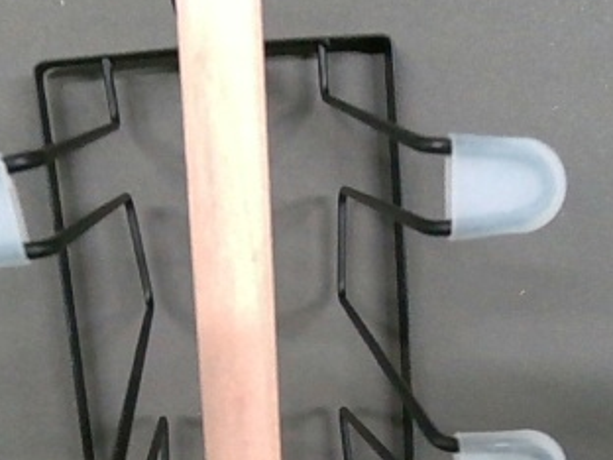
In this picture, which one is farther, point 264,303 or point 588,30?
point 588,30

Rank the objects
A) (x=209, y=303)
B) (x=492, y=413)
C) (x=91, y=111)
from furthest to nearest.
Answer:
(x=492, y=413), (x=91, y=111), (x=209, y=303)

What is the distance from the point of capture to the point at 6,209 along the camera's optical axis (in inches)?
5.58

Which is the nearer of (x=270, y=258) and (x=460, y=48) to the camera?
(x=270, y=258)

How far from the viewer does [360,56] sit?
302mm

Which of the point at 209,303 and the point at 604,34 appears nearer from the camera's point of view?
the point at 209,303

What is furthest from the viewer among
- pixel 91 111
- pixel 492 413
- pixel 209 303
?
pixel 492 413

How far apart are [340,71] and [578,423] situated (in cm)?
17.7

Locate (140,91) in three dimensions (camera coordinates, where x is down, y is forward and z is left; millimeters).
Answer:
(-51, 295, 63)

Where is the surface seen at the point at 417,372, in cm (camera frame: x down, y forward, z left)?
(5.9, 31.2, -4.6)

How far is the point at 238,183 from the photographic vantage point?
12.1cm

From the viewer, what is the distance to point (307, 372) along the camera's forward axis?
30.7cm

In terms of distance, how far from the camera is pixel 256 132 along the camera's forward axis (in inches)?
4.82

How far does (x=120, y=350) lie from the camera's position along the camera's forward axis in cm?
30.1

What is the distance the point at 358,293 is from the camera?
30.7 centimetres

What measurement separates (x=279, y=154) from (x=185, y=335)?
0.264 ft

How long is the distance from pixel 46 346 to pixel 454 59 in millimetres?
196

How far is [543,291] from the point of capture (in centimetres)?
31.4

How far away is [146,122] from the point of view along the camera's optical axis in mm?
296

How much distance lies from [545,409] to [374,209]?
4.53 inches

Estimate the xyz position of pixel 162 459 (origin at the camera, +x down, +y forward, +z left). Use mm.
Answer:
(94, 304, 60)

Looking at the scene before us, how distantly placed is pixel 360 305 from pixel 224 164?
19.5 centimetres

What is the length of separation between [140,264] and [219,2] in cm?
19.0
